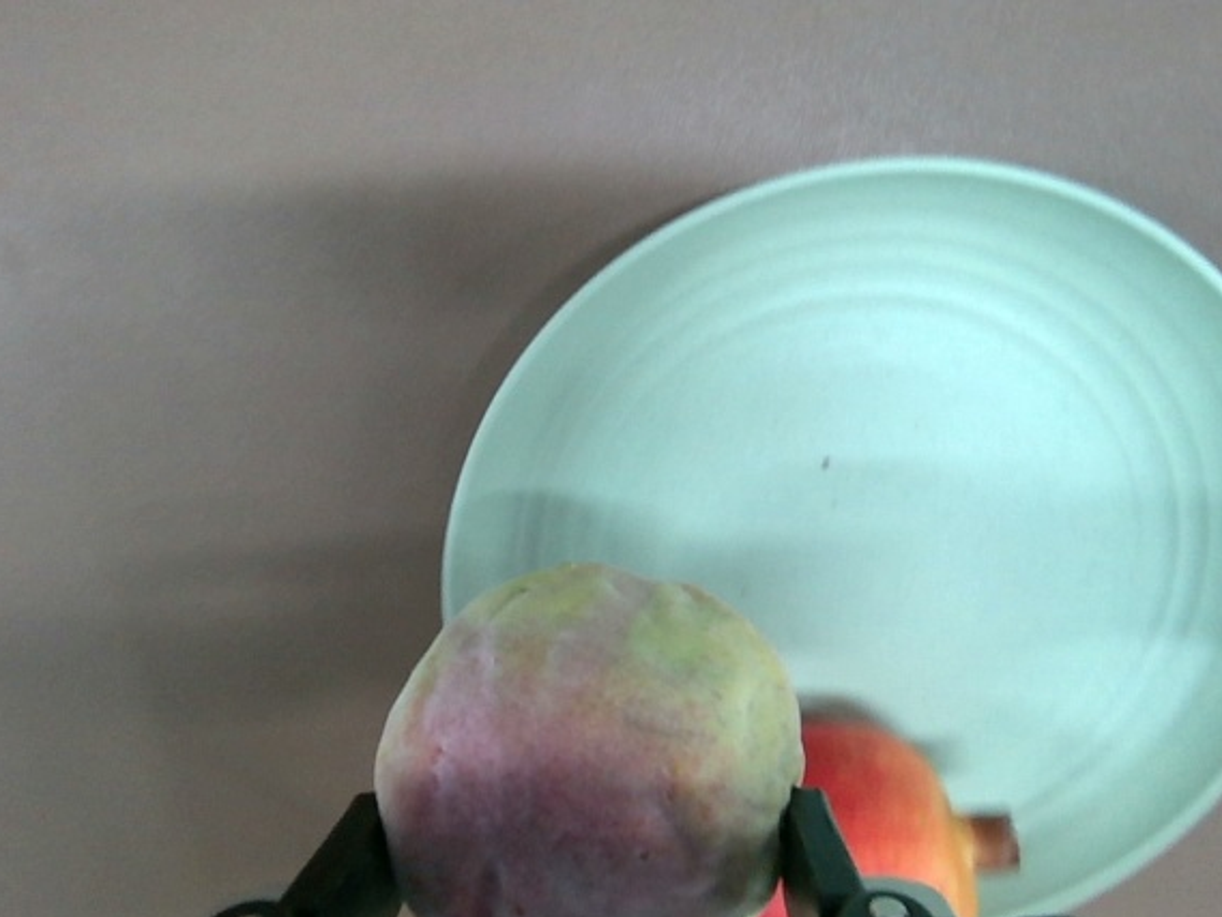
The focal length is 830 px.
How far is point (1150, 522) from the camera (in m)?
0.22
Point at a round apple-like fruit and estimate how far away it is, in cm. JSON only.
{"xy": [881, 812], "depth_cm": 20.4}
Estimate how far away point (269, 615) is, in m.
0.25
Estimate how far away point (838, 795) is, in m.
0.21
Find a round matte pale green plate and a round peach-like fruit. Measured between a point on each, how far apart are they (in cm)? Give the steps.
Round matte pale green plate: at (1070, 428), depth ~ 21.2 cm
Round peach-like fruit: at (591, 782), depth ~ 12.1 cm
Difference in the image plane ~ 13.3 cm
Depth difference = 21.2 - 12.1 = 9.1 cm
Distance = sqrt(difference in the image plane**2 + depth difference**2) = sqrt(13.3**2 + 9.1**2) = 16.1 cm
